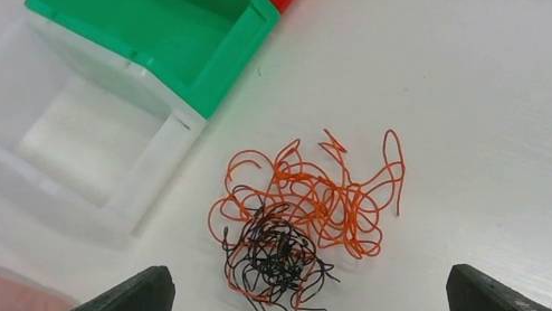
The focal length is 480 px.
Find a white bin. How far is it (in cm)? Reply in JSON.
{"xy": [62, 109], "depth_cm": 46.6}
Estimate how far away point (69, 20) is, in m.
0.398
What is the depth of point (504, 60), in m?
0.429
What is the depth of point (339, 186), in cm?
41.0
